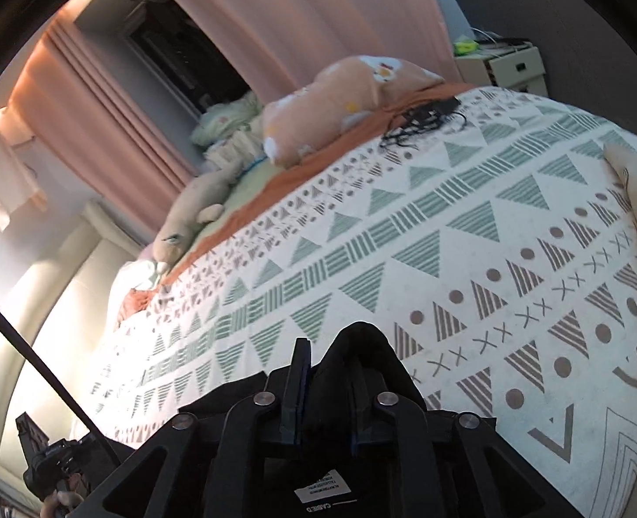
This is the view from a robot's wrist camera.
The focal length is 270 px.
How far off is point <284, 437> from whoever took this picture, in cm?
Approximately 6.3 centimeters.

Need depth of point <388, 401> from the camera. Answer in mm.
Approximately 71 millimeters.

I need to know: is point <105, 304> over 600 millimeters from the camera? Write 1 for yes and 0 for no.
1

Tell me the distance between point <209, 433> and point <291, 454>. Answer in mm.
Approximately 26 millimeters.

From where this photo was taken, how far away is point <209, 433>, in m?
Approximately 0.064 meters.

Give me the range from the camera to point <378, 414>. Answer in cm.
Approximately 6.9 centimeters.

